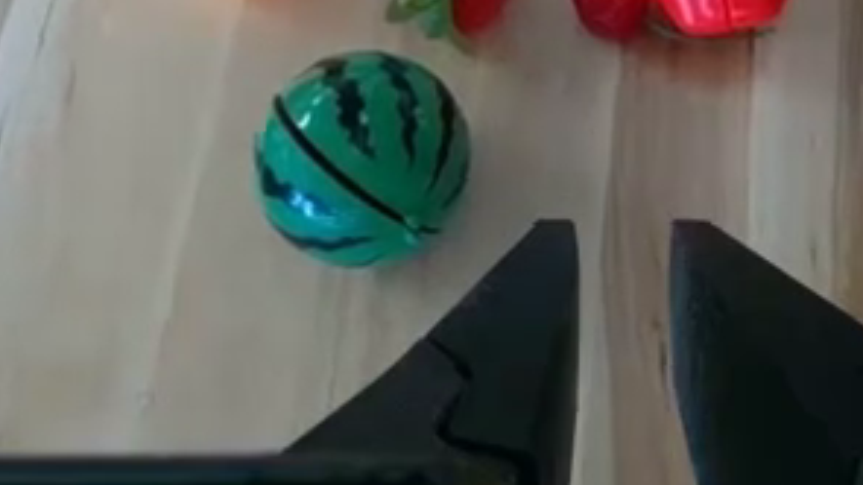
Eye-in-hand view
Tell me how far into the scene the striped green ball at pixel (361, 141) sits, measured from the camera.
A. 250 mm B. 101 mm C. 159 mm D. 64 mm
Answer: A
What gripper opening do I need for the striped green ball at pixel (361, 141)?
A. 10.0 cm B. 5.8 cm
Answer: B
